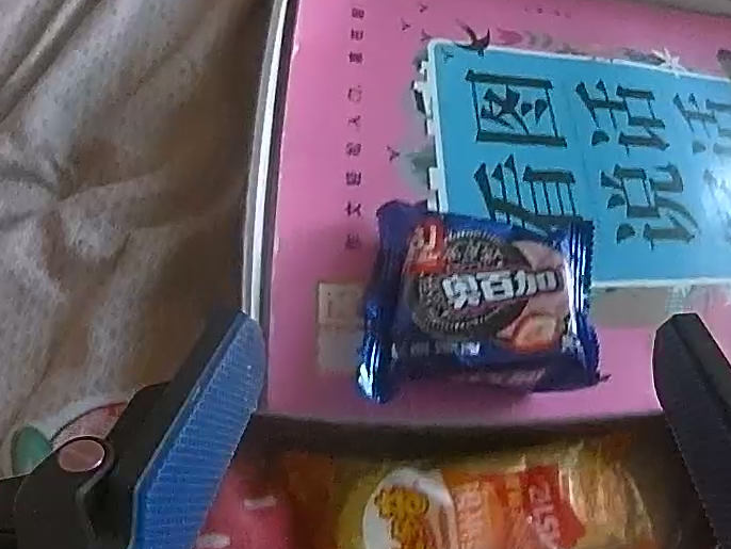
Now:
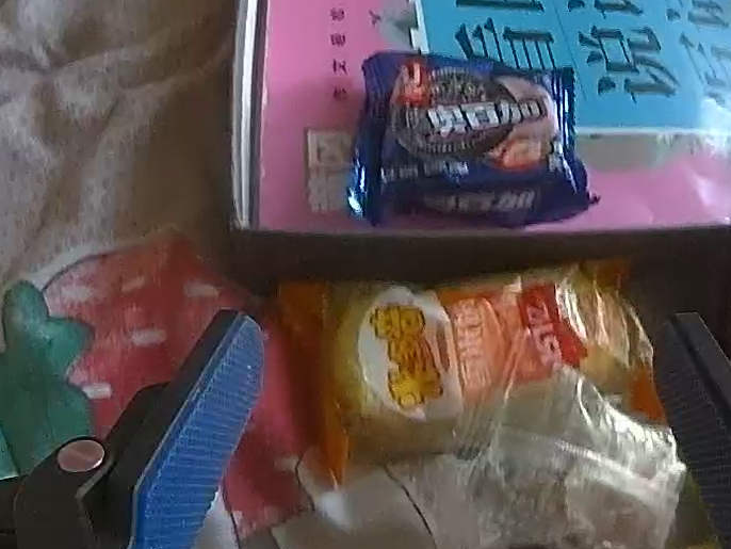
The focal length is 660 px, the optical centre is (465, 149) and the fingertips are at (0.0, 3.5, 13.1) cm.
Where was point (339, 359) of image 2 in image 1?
[343, 536]
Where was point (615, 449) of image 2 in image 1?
out of view
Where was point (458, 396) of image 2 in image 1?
out of view
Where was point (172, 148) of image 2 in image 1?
[180, 294]
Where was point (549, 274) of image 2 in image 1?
[553, 453]
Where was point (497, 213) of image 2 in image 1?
[506, 386]
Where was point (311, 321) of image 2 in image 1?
[317, 493]
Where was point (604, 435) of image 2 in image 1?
out of view
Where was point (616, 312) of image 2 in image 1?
[616, 488]
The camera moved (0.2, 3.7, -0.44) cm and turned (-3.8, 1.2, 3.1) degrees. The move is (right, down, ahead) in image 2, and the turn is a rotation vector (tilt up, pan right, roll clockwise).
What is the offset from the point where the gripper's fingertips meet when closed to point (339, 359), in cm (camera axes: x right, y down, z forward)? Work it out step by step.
Match in image 1: (343, 536)
Lens distortion: too large to triangulate
Depth by eye ≈ 15.1 cm
Right of the camera ≈ -3.0 cm
Down from the camera ≈ 5.1 cm
From the fingertips = (right, down, depth) − fingertips = (-3.0, 5.1, 15.1) − (0.0, 3.5, 13.1) = (-3.0, 1.6, 2.0) cm
Between the fingers? no
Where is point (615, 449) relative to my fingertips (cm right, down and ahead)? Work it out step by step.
Match in image 1: out of view, so can't triangulate
Depth by eye ≈ 13.9 cm
Right of the camera ≈ 3.5 cm
Down from the camera ≈ 7.0 cm
From the fingertips = (right, down, depth) − fingertips = (3.5, 7.0, 13.9) − (0.0, 3.5, 13.1) = (3.5, 3.5, 0.8) cm
Between the fingers? no
